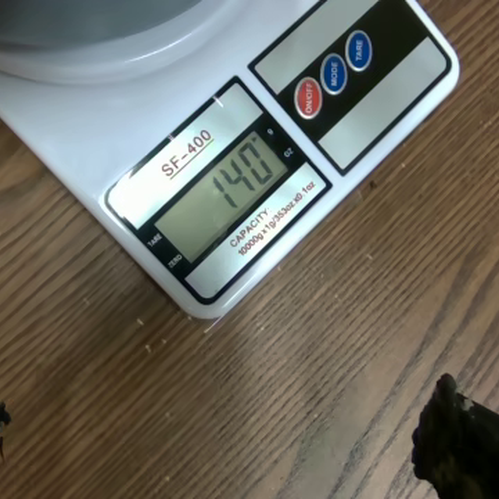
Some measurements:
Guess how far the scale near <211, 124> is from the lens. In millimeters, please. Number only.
166
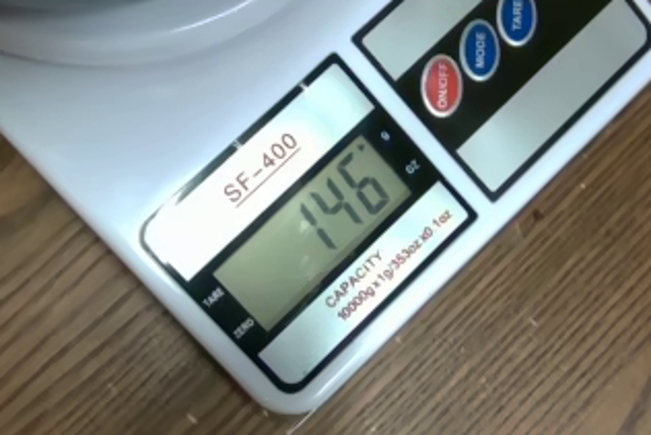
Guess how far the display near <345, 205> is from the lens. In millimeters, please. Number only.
168
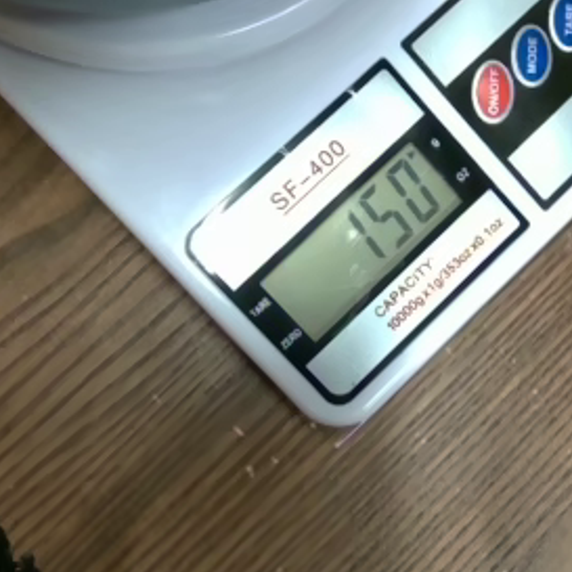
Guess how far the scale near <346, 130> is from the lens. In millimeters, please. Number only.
166
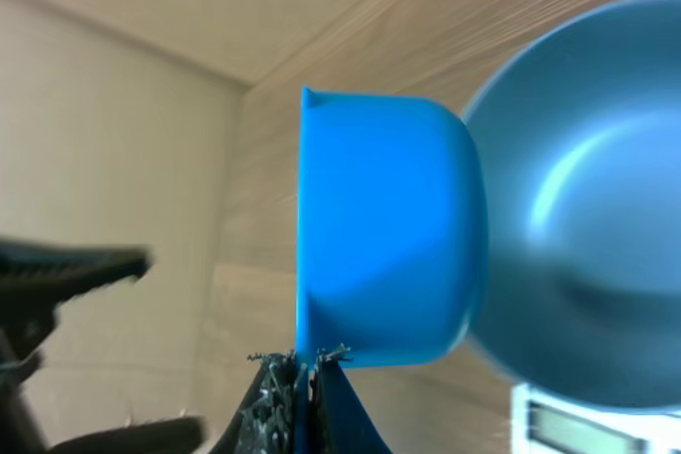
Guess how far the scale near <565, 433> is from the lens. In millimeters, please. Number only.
243
